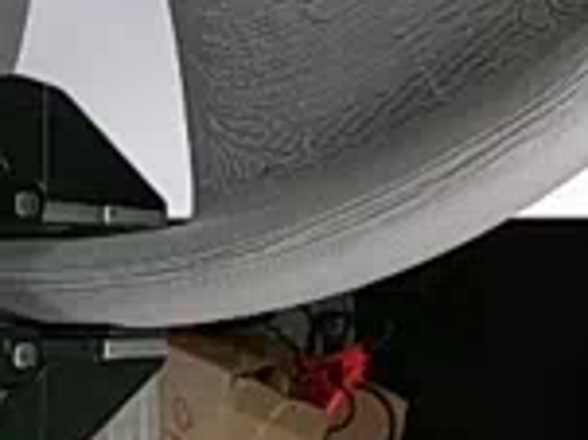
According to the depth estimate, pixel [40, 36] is 49.8 cm from the camera.
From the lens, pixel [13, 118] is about 13.3 cm away.
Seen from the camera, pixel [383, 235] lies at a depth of 12.1 cm.
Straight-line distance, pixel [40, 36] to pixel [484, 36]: 40.1 cm.
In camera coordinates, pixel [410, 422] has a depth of 130.1 cm.
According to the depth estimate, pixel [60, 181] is 13.8 cm from the camera.
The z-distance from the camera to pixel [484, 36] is 13.6 cm.
